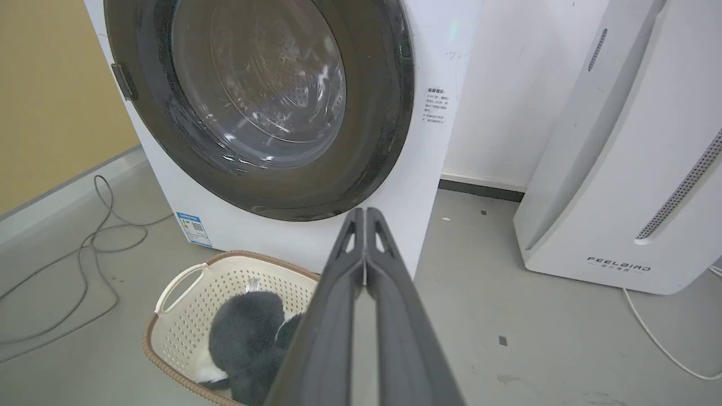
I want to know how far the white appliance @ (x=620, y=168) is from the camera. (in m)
0.507 metres
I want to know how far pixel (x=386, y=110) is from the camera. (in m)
0.363 metres
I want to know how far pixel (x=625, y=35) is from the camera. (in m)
0.455 metres
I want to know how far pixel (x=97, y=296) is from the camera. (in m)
0.652 metres
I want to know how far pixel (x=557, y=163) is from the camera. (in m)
0.649 metres
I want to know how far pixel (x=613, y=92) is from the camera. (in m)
0.480 metres
